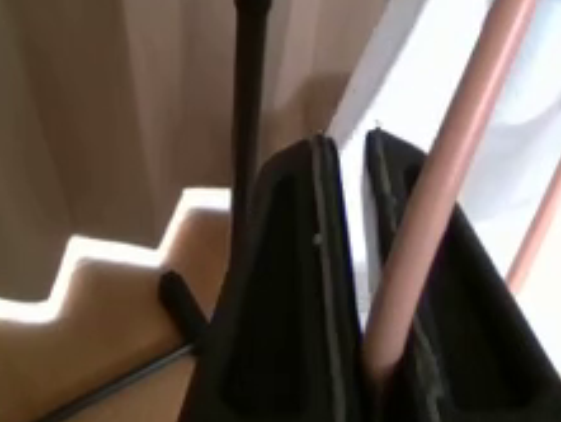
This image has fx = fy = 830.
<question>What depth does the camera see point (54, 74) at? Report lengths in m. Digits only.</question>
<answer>0.971</answer>
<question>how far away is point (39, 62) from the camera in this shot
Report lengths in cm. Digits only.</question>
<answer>95.7</answer>
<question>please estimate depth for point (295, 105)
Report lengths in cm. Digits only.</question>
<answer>130.3</answer>
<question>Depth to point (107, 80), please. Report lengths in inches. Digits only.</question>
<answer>38.0</answer>
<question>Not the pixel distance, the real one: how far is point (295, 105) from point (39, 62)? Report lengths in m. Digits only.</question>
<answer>0.459</answer>
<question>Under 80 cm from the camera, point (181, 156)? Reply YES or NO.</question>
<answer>NO</answer>
